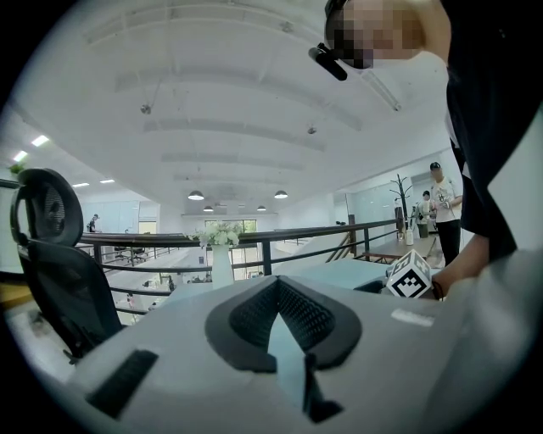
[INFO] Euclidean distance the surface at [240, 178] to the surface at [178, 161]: 2.5 m
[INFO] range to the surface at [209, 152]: 3.7 m
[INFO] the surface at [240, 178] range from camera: 5.3 m
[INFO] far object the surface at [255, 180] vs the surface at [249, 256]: The surface at [249, 256]
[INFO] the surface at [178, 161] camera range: 3.5 m
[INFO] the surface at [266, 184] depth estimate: 6.1 m
